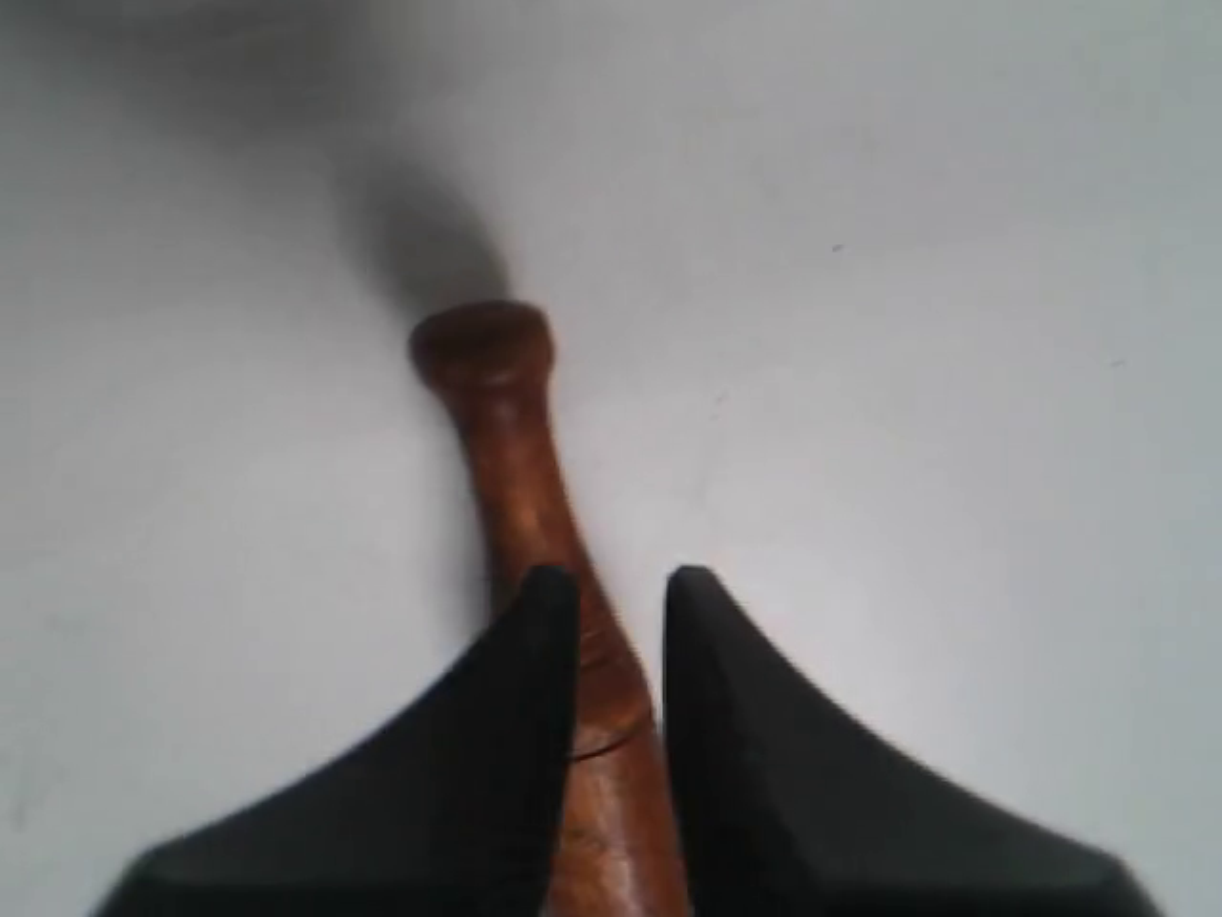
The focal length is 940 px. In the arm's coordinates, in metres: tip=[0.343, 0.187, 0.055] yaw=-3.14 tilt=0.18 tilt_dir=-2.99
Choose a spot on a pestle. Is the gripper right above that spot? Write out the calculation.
Pestle: pixel (501, 430)
Where the gripper would land: (567, 526)
Error right in the image ≈ -0.012 m
Error up in the image ≈ 0.018 m
Image right, in the arm's axes = (cos(yaw), sin(yaw)) = (cos(-3.14), sin(-3.14)) = (-1.000, -0.002)
Image up, in the arm's axes = (-sin(yaw), cos(yaw)) = (0.002, -1.000)
Move = error right × image right + error up × image up = -0.012 × (-1.000, -0.002) + 0.018 × (0.002, -1.000) = (0.012, -0.018) m
Goal = tip + move = (0.343, 0.187) + (0.012, -0.018) = (0.355, 0.169) m
Distance to move = √(0.012² + (-0.018)²) = 0.022 m
Lined up (within 0.02 m)? 0.022 ≥ 0.02, so no
